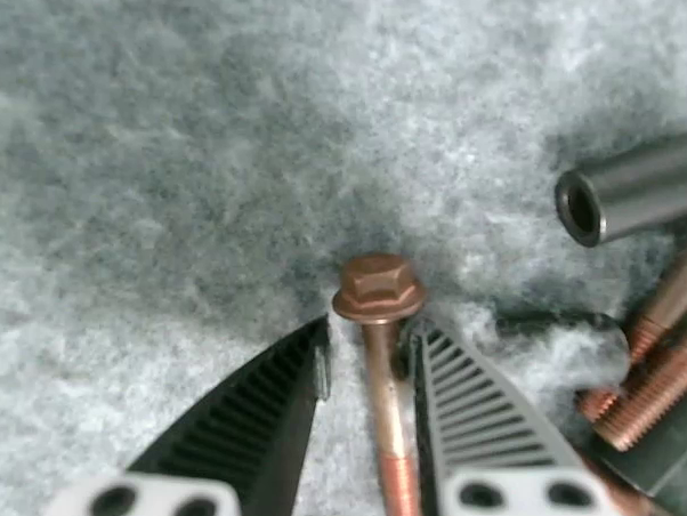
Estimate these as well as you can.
Q1. Give me the range from the camera to the spot at column 678, row 126.
A1. ~120 mm

Q2. Can you tell how far the grey felt table at column 151, row 155 is from the camera?
A2. ~105 mm

Q3. Distance, the grey felt table at column 151, row 155 to the spot at column 273, row 228?
A3. ~29 mm

Q4. Depth reading at the spot at column 601, row 300?
A4. ~127 mm

